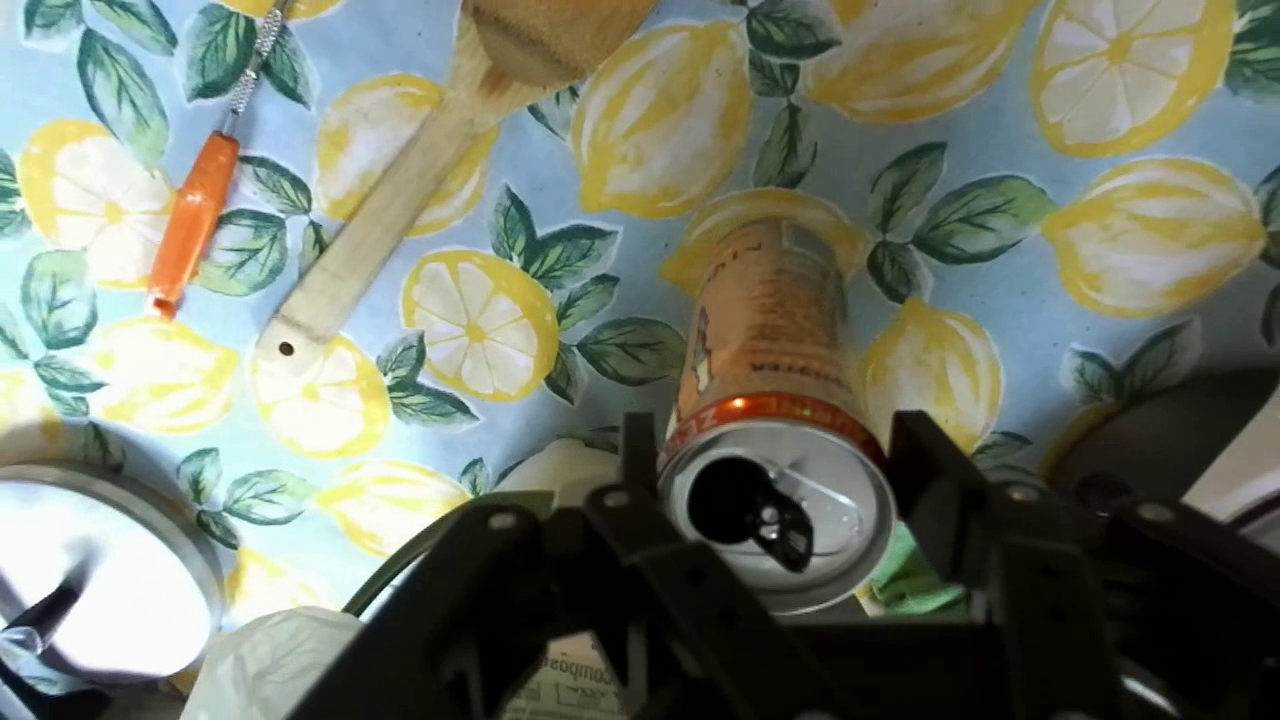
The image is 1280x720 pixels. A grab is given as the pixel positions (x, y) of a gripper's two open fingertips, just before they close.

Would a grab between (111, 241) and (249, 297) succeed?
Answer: Yes

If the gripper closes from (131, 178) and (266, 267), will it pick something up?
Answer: Yes

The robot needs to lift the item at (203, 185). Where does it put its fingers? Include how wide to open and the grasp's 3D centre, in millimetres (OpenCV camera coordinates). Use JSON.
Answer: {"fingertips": [[159, 195], [242, 245]], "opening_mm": 40, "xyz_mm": [-202, -66, 334]}

